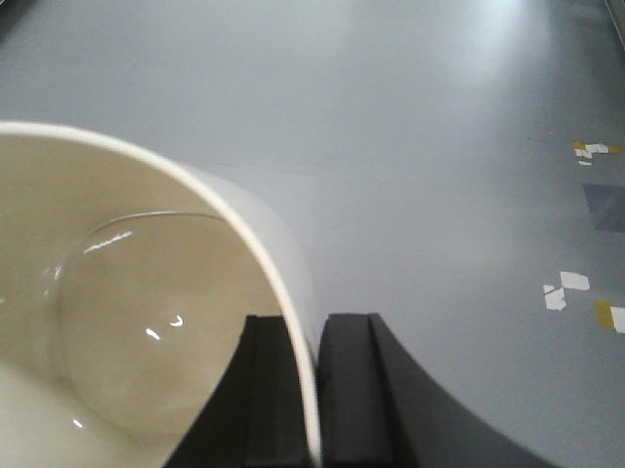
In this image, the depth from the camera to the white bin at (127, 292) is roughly 178 mm.
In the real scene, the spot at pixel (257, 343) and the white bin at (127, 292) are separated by 94 mm, point to point.
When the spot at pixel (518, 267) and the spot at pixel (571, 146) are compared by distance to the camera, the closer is the spot at pixel (518, 267).
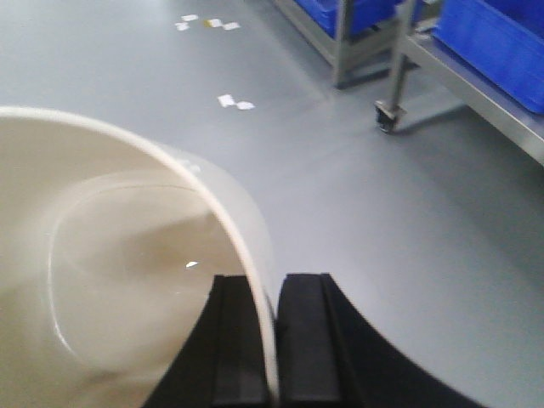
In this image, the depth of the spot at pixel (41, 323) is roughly 218 mm.
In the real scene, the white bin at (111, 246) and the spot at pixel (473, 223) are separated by 1270 mm, point to point.
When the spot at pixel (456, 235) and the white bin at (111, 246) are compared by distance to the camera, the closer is the white bin at (111, 246).
